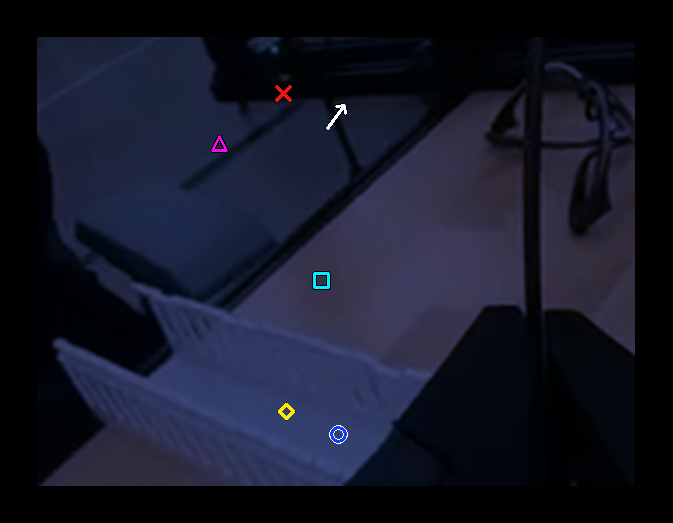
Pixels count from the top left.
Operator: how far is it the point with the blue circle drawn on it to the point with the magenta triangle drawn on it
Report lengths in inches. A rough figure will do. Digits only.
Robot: 97
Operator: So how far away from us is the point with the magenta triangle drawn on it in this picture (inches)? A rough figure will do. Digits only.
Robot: 110
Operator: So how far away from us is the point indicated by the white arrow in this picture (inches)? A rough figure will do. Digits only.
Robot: 30
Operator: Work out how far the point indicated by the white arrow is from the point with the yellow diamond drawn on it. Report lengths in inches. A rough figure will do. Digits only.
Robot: 15
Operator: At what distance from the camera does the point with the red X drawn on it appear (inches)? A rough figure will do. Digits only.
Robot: 31
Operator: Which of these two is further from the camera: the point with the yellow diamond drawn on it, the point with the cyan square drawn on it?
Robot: point with the cyan square drawn on it
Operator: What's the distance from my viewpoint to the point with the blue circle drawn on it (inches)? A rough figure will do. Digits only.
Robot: 16
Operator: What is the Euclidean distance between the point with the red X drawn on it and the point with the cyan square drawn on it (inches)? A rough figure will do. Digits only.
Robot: 12
